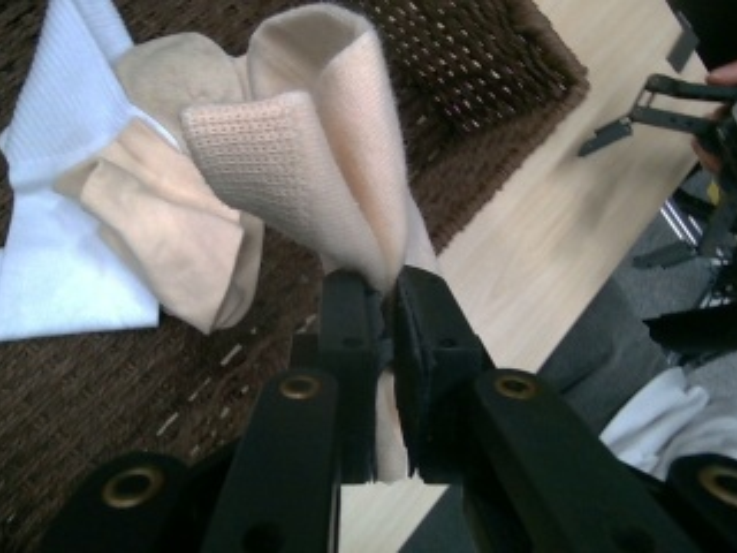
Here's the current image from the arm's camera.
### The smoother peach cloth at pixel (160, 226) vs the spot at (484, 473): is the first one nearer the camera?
no

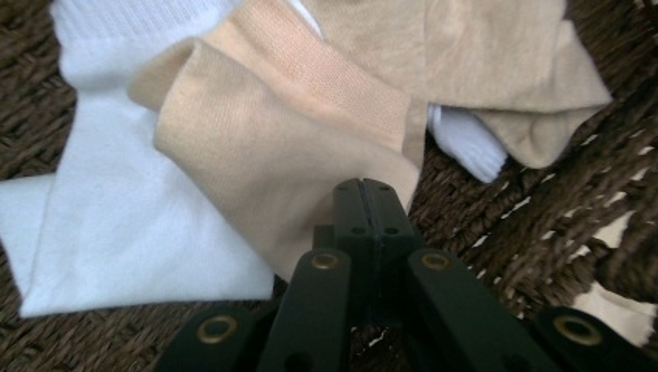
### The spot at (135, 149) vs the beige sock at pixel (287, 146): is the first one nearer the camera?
no

